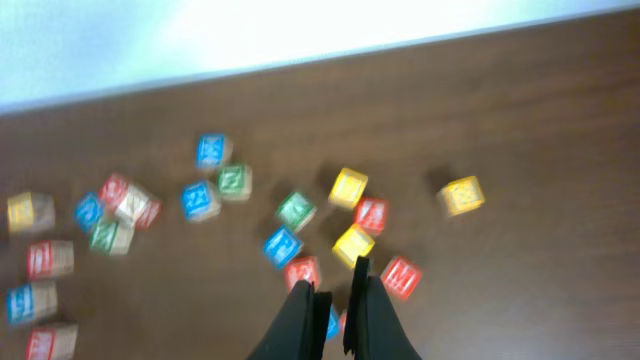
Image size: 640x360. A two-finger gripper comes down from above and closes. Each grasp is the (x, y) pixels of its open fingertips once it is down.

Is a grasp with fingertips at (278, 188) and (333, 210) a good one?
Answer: No

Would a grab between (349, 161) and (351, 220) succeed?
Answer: Yes

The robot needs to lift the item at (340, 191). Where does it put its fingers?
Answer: [[328, 182], [369, 199]]

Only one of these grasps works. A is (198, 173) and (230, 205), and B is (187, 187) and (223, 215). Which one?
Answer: B

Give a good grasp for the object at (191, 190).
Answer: [[204, 175], [207, 227]]

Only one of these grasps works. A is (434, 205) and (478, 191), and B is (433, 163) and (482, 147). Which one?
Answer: A

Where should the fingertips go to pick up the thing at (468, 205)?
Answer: [[432, 207], [481, 189]]

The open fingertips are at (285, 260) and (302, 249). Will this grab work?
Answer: No

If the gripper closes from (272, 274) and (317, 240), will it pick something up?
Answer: Yes

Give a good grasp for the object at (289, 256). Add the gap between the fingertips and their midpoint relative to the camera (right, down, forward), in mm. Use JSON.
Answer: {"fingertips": [[274, 269], [312, 240]], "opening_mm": 54, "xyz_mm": [-26, 86, 367]}

